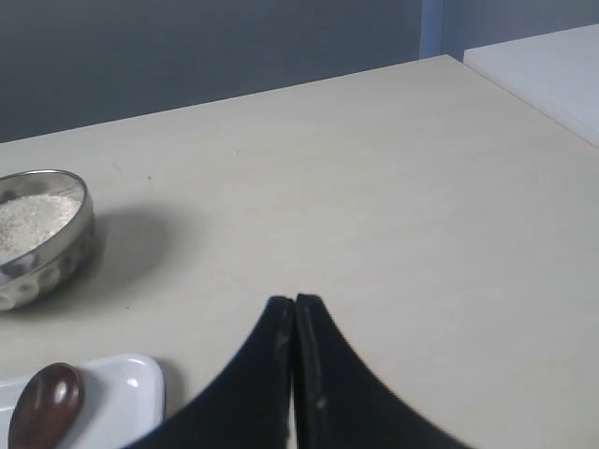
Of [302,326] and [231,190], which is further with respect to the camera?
[231,190]

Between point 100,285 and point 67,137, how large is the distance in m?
0.317

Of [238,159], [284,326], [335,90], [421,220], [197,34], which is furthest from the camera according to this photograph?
[197,34]

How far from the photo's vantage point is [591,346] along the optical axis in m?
0.286

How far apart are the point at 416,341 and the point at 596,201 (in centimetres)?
21.2

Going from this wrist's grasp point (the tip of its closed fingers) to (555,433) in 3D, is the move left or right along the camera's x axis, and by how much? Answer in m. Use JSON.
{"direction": "right", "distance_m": 0.138}

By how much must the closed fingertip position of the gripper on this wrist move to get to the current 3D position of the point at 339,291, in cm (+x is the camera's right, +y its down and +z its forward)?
(3.1, 3.3, 22.7)

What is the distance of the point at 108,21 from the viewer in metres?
0.729

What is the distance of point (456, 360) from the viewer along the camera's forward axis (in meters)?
0.290

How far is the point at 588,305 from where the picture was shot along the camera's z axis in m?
0.310

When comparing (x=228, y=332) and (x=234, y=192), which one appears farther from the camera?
(x=234, y=192)

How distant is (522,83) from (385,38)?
39.2cm

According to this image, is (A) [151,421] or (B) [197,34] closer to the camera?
(A) [151,421]

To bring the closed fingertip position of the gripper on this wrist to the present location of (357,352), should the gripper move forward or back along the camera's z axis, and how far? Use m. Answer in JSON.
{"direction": "forward", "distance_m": 0.183}

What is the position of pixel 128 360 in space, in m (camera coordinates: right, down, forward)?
(-0.112, 0.103, 0.308)

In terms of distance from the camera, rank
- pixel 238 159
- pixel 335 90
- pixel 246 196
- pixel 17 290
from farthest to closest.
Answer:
1. pixel 335 90
2. pixel 238 159
3. pixel 246 196
4. pixel 17 290

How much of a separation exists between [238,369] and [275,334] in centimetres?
1.4

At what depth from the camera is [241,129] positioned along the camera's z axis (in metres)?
0.576

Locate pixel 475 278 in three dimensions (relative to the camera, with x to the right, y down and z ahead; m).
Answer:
(0.130, 0.053, 0.340)

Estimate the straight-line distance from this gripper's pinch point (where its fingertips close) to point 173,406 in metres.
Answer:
0.207

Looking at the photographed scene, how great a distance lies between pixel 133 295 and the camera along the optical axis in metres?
0.371

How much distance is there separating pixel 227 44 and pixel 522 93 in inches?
18.87

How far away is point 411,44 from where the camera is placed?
3.022 ft

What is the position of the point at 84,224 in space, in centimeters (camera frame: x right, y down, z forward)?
(-16.7, 1.5, 36.3)

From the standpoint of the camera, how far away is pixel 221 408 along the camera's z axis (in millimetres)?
69

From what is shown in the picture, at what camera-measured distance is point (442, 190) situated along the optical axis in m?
0.428

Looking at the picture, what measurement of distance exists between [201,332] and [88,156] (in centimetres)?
33.7
